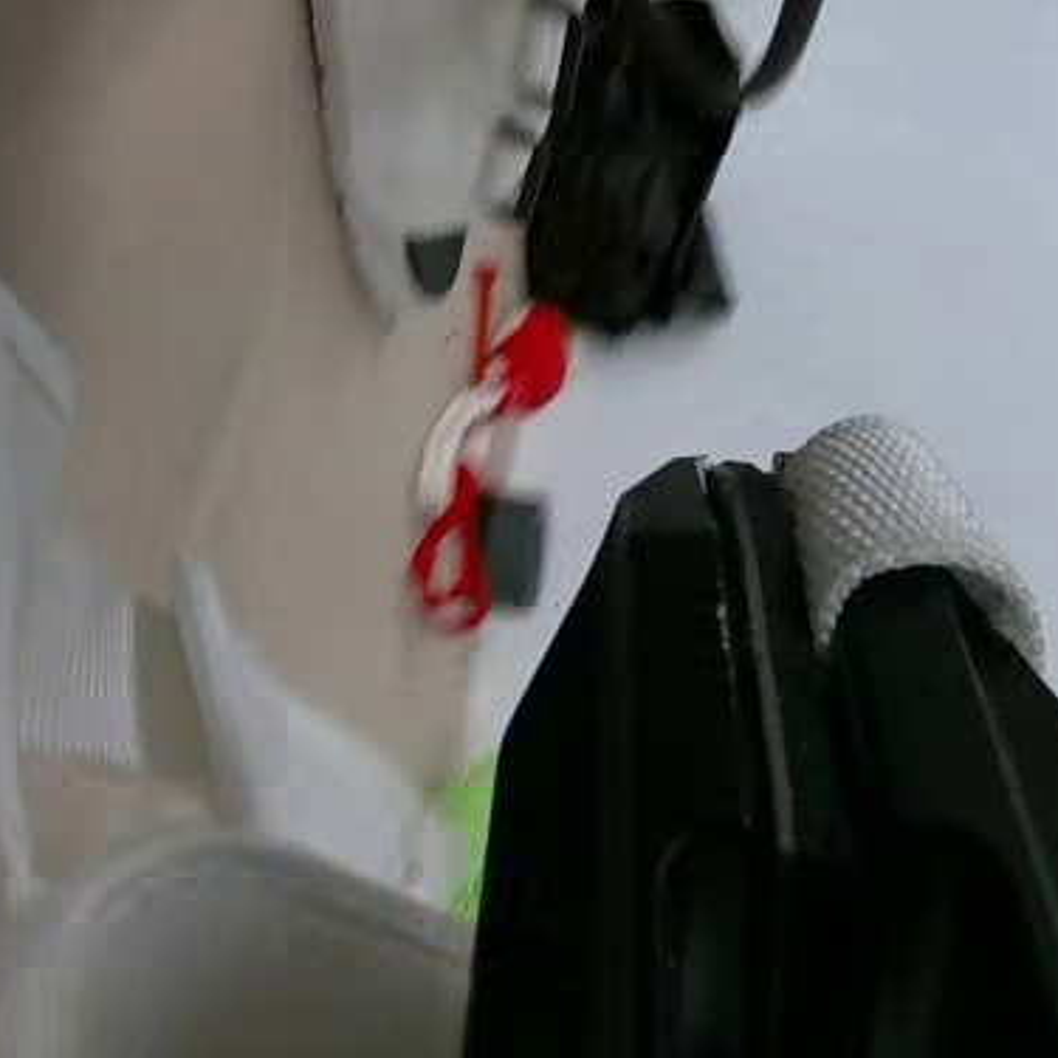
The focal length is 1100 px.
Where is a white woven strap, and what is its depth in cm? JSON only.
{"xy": [892, 512], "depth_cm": 7.1}
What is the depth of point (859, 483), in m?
0.074
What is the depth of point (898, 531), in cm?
6.9
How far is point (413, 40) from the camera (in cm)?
29.1
